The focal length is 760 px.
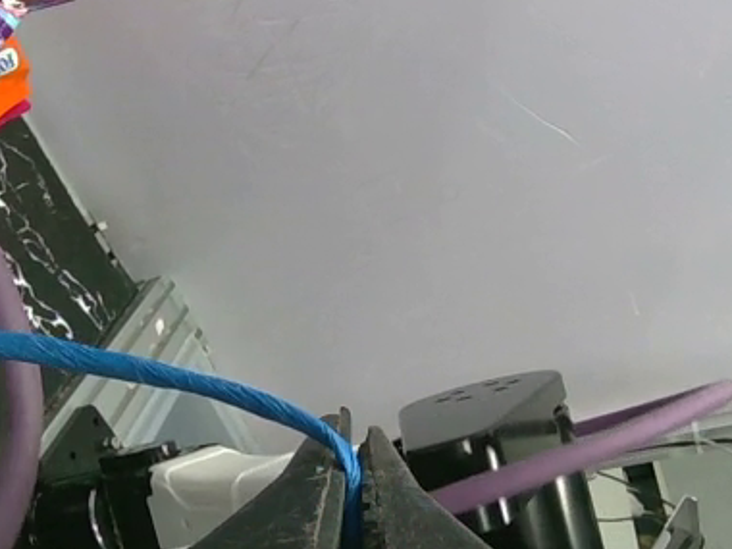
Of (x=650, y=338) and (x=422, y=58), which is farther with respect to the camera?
(x=650, y=338)

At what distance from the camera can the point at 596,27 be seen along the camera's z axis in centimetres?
57.3

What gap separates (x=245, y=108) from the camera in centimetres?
63.8

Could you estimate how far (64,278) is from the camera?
609 mm

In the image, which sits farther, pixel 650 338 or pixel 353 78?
pixel 650 338

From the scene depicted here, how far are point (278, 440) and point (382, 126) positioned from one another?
1.224ft

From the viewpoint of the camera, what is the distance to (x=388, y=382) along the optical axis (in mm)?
772

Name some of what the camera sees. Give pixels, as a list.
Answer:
- blue cord handle (51, 359)

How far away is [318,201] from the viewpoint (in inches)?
26.58

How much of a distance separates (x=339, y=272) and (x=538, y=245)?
182 millimetres

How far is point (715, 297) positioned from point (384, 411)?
340 millimetres

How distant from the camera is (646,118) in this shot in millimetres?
602

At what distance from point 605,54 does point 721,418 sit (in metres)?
0.358

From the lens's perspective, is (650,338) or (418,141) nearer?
(418,141)

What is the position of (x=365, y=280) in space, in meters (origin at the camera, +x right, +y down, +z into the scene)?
(-0.001, 0.006, 0.711)

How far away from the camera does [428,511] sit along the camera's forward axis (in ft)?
0.311

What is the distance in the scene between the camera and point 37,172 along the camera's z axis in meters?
0.616

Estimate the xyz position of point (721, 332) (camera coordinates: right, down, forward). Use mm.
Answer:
(326, 53, 690)
